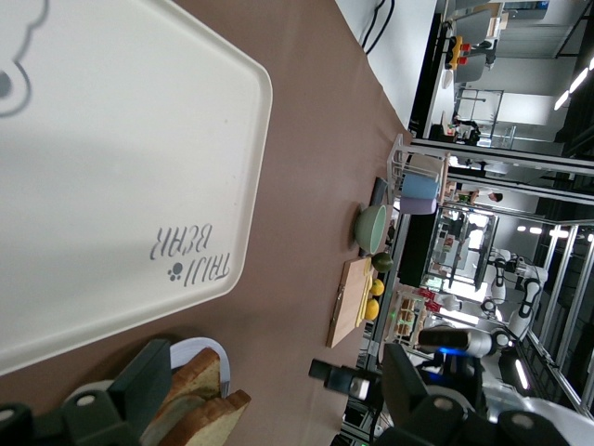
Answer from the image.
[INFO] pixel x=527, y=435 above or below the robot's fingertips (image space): below
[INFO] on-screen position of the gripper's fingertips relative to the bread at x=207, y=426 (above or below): above
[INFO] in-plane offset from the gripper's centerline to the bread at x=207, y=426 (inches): left 3 / down 5
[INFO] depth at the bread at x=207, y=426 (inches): 13
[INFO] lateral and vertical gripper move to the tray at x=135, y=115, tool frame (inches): left 5 / up 5
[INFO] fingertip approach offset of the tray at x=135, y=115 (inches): 5
